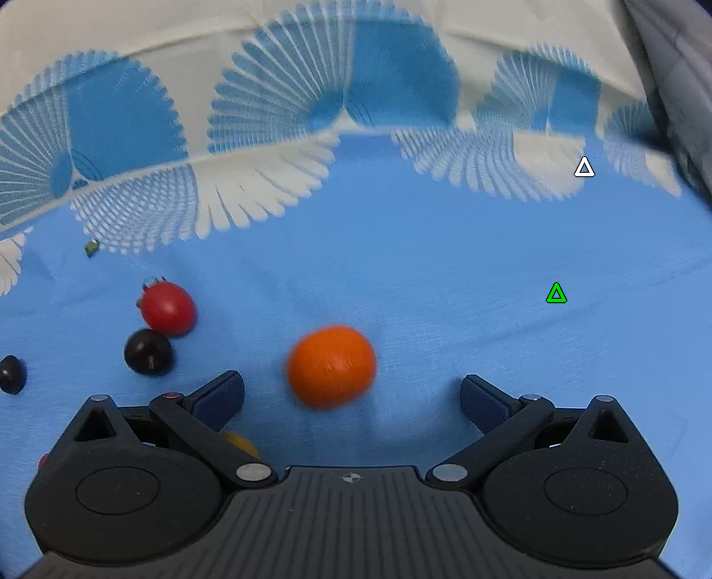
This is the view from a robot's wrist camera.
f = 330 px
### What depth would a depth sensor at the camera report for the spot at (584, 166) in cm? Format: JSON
{"value_cm": 30.1}

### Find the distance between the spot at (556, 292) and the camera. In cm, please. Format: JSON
{"value_cm": 18.5}

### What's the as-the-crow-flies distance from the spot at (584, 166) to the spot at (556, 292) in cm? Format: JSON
{"value_cm": 23.8}

